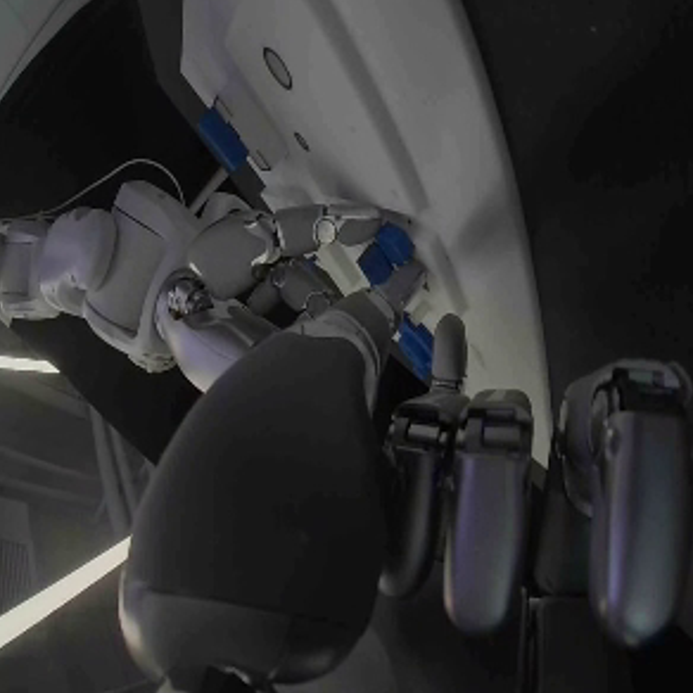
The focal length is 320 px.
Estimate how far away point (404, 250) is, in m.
0.178
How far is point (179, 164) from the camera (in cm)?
104.5
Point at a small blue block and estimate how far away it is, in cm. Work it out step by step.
Location: (214, 129)
Edges: (204, 115), (241, 165)
Size in pixels = √((241 − 204)² + (165 − 115)²) = 62 px
Real size ≈ 5.7 cm
Depth = focal length × real size / size in pixels = 320 × 5.7 / 62 = 29.4 cm
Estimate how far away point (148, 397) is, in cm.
126.6
